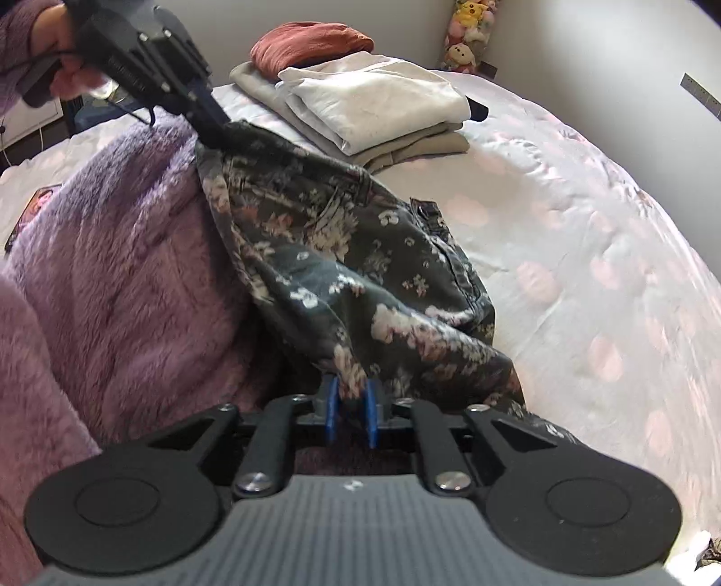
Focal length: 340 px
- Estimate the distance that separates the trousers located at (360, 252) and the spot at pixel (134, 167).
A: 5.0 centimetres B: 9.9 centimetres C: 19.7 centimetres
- C
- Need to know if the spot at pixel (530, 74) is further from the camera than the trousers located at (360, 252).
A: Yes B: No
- A
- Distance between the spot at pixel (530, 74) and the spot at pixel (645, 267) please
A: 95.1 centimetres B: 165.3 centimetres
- B
